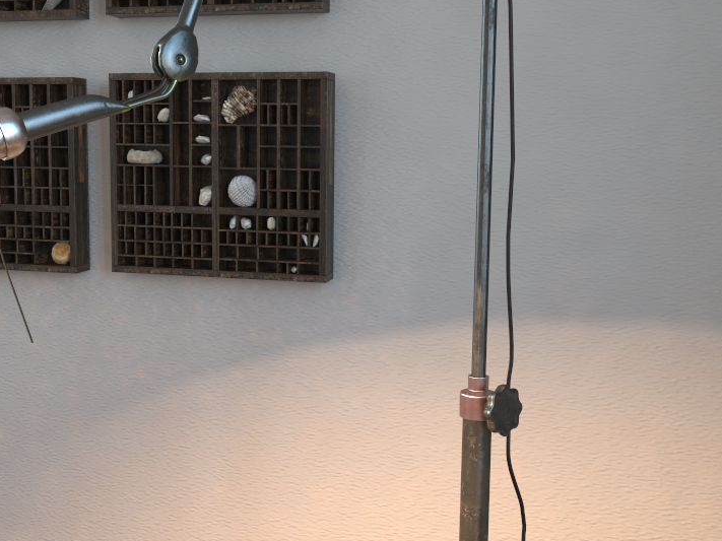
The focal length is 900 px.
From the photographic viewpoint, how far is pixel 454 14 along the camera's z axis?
173 cm

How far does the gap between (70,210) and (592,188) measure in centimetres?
107

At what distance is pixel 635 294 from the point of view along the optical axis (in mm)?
1708

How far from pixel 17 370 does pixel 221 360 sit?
1.62ft

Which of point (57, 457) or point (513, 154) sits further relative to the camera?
point (57, 457)

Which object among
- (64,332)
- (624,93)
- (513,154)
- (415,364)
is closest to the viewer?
(513,154)

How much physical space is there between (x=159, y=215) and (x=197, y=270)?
0.14 metres

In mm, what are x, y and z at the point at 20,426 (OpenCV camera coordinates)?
(-767, 352, 2031)

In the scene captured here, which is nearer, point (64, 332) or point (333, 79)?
point (333, 79)

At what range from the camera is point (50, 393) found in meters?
2.01

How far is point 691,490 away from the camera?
172 centimetres

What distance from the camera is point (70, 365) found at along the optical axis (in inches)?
78.4

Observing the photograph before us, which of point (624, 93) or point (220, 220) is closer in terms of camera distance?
point (624, 93)

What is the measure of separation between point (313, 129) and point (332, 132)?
5cm

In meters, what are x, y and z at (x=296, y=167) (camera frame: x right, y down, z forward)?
(-0.13, -0.21, 1.79)

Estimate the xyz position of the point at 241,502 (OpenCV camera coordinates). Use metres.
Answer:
(-0.25, 0.49, 1.93)

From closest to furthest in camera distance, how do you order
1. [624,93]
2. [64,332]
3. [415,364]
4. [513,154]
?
[513,154] < [624,93] < [415,364] < [64,332]

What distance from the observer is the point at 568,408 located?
176 cm

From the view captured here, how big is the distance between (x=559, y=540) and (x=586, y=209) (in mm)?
643

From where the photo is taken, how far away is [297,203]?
177 centimetres

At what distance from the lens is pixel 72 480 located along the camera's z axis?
6.61 feet

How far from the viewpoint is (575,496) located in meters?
1.77

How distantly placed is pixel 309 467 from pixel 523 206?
2.27 feet
